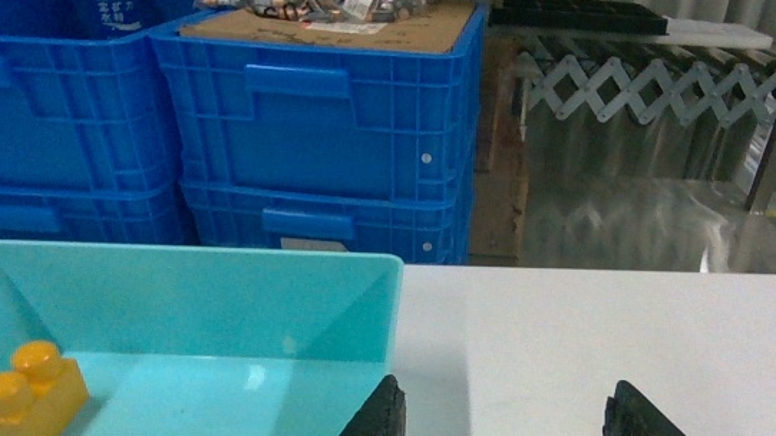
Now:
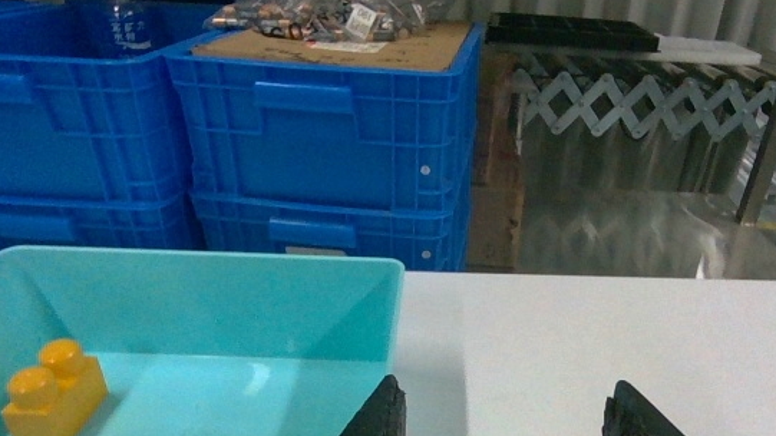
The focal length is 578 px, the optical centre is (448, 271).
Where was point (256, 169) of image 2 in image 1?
[248, 157]
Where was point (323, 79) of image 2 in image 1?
[318, 62]
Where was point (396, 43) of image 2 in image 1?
[396, 24]
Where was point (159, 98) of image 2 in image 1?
[146, 81]
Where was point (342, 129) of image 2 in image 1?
[338, 115]
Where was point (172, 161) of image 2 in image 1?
[161, 148]
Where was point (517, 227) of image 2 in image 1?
[520, 215]
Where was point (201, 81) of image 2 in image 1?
[189, 63]
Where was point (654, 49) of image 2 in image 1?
[662, 32]
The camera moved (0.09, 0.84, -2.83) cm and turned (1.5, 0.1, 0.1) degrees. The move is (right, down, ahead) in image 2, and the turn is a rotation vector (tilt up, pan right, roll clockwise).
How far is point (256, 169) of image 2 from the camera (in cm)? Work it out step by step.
In image 1: (248, 157)
Lens distortion: small
Corrected for the turn = (248, 157) rotated by (-1.5, -0.1, -0.1) degrees = (248, 173)
Disparity in x = 248 - 256 = -8 px, too small to triangulate
Estimated depth ≈ 65.7 cm
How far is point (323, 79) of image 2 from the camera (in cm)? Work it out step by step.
In image 1: (318, 62)
Lens distortion: small
Corrected for the turn = (318, 62) rotated by (-1.5, -0.1, -0.1) degrees = (318, 79)
Disparity in x = 318 - 323 = -5 px, too small to triangulate
Estimated depth ≈ 59.8 cm
